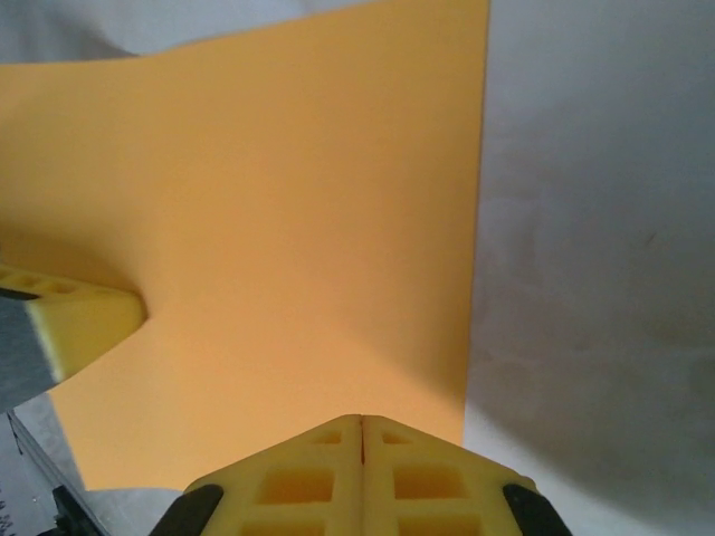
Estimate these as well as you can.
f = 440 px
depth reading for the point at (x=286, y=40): 4.1 inches.
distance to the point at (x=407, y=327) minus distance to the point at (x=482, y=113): 1.0 inches.
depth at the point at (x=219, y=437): 7.2 inches.
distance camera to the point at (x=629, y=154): 2.6 inches.
